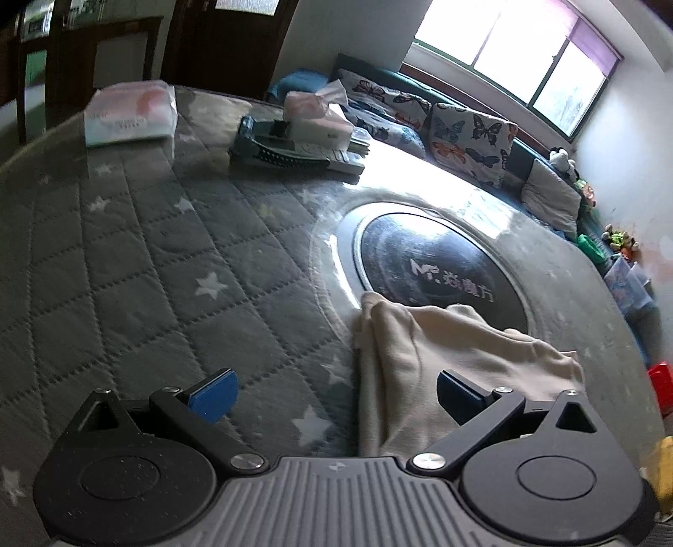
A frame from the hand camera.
How much farther into the scene does the tissue box at x=316, y=114 lie than the grey quilted star cover at x=139, y=261? (in mm)
roughly 172 mm
How far from the camera would you say the tissue pack at x=131, y=114 is? (in mm)
roughly 262 mm
Estimate the distance from the camera to the point at x=357, y=37. (in mm)
roughly 1529 mm
Distance between the tissue pack at x=131, y=114 and the tissue box at x=316, y=114 please
(in mm)
roughly 246 mm
How far is the point at x=409, y=337 from me, looking through this camera? (in mm)
roughly 218 mm
For the log: distance between the grey quilted star cover at x=139, y=261 and the point at x=139, y=173? (in mm)
roughly 133 mm
Let me know the depth of the cream garment at x=446, y=358. (in mm)
roughly 223 mm
How far is the point at x=107, y=173 from me, looking through this camera? (in mm)
roughly 240 mm
